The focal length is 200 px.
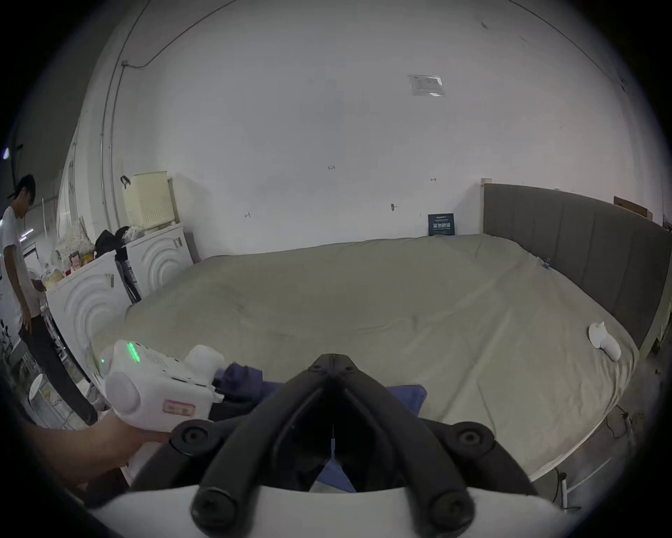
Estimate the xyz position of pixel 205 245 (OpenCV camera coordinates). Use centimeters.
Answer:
(-109.2, -20.5, 143.5)

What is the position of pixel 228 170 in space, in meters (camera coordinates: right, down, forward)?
(-0.773, -0.710, 1.174)

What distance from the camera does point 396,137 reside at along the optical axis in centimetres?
97.2

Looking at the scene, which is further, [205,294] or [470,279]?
[205,294]

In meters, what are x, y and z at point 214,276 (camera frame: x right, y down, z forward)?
(-0.655, 0.036, 0.940)

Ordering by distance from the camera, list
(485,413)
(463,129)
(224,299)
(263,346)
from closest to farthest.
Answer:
(485,413) < (263,346) < (224,299) < (463,129)

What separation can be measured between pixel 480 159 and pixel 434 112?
1.335 ft

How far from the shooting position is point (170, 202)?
1.25 metres

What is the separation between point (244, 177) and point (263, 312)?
1.07 m

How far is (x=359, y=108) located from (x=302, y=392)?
1.33m

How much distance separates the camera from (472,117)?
2.653 feet

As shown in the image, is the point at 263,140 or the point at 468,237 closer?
the point at 468,237

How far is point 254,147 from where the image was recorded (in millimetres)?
1097

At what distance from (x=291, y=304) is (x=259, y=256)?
713mm

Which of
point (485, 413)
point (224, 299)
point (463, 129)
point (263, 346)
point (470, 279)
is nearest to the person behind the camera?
point (485, 413)

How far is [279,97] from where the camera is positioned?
3.085ft

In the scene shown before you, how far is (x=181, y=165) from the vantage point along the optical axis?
1.19m

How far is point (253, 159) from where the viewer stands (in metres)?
1.13

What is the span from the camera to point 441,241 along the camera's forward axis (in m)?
0.95

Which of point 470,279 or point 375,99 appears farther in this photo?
point 375,99

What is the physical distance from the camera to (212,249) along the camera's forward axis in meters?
1.44

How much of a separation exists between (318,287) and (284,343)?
10.77 inches

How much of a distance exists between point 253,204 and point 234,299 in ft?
2.77
